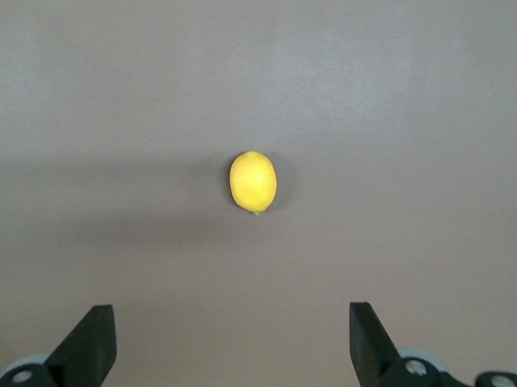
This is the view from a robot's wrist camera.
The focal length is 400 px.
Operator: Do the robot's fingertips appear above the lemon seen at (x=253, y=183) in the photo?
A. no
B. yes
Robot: A.
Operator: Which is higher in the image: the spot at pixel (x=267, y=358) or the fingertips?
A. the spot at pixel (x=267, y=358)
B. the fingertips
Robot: B.
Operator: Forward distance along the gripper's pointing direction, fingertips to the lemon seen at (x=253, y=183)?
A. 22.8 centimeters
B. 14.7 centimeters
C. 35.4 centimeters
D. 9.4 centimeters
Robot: C.
